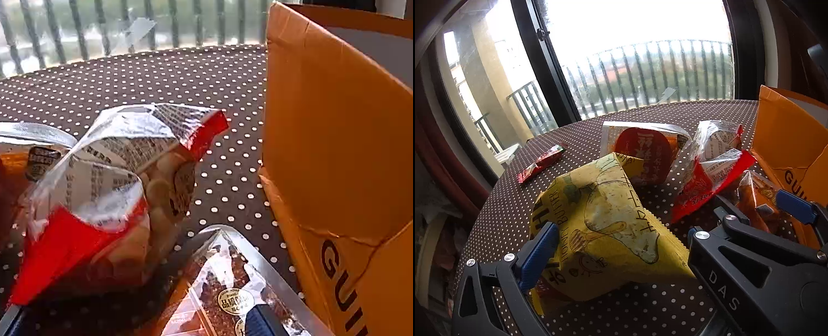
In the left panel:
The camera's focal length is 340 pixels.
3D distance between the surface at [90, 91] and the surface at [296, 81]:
25.3 cm
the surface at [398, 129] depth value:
8.9 cm
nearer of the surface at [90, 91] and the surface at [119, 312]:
the surface at [119, 312]
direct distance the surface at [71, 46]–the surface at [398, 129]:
63.2 cm
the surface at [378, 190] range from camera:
10.4 cm
